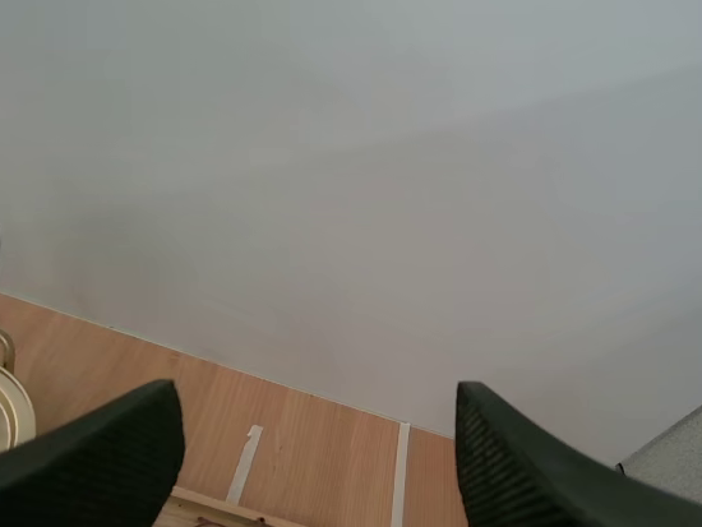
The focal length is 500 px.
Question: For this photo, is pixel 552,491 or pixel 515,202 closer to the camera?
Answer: Pixel 552,491

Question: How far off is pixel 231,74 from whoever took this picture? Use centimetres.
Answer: 34.2 centimetres

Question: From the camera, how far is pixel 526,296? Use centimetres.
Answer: 43.0 centimetres

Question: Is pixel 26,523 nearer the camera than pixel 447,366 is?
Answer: Yes

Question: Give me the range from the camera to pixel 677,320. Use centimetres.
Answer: 42.3 centimetres

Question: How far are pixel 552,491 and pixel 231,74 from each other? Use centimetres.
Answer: 33.8 centimetres

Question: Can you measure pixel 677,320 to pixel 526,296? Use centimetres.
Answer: 13.7 centimetres

